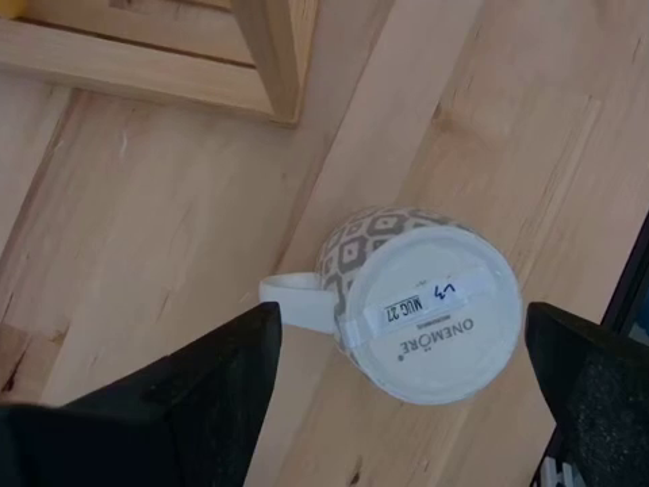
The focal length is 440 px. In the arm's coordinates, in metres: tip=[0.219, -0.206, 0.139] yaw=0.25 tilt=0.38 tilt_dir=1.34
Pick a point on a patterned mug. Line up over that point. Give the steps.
Patterned mug: pixel (427, 318)
Where the gripper would land: (376, 301)
Gap right in the picture ≈ 0.019 m
Gap up in the picture ≈ -0.007 m
Picture right, in the arm's axes = (cos(yaw), sin(yaw)) = (cos(0.25), sin(0.25)) = (0.969, 0.247)
Picture up, in the arm's axes = (-sin(yaw), cos(yaw)) = (-0.247, 0.969)
Move = gap right × picture right + gap up × picture up = 0.019 × (0.969, 0.247) + (-0.007) × (-0.247, 0.969) = (0.020, -0.002) m
Target = tip + move = (0.219, -0.206) + (0.020, -0.002) = (0.239, -0.208) m
Length of the move = √(0.020² + (-0.002)²) = 0.02010 m
Lined up before the move (within 0.02 m)? 0.02010 ≥ 0.02, so no
